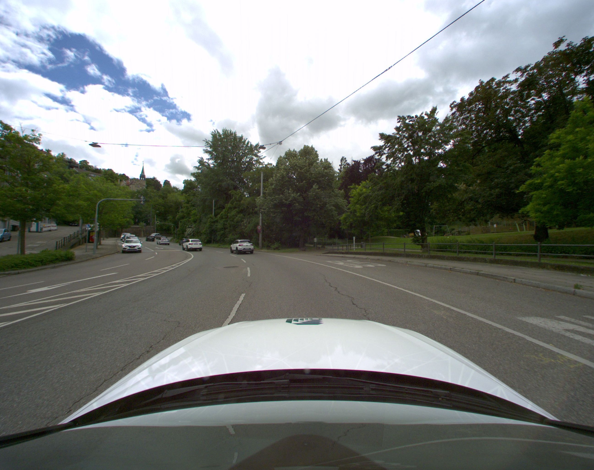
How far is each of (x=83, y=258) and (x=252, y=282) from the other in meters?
19.9

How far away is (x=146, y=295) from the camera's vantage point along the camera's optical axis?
644 cm

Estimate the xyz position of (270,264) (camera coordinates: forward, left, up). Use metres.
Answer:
(13.51, 1.88, -1.82)

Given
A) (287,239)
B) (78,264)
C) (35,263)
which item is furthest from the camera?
(287,239)

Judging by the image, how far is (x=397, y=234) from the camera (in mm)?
56973

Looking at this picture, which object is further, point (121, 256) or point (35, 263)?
point (121, 256)

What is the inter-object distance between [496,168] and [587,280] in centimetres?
1699

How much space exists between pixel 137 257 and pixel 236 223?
19444 millimetres

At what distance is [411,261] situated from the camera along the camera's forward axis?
11717 millimetres

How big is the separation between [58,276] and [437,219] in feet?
94.7

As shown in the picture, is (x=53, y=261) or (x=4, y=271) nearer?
(x=4, y=271)

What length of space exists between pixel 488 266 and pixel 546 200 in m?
6.16

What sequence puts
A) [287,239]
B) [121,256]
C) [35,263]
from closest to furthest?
[35,263], [121,256], [287,239]

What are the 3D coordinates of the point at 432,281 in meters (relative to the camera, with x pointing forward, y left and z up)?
(6.90, -4.09, -1.48)

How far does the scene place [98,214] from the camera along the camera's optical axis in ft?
91.1

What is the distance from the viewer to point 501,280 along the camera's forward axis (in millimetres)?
6937

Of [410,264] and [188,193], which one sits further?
[188,193]

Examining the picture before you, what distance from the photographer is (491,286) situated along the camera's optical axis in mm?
6048

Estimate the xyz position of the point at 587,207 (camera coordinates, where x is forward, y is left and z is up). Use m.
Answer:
(11.21, -14.43, 1.31)

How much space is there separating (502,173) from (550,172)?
30.6 ft

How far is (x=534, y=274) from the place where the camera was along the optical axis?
276 inches

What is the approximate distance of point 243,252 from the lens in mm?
23369

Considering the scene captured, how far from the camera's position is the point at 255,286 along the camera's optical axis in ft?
23.2
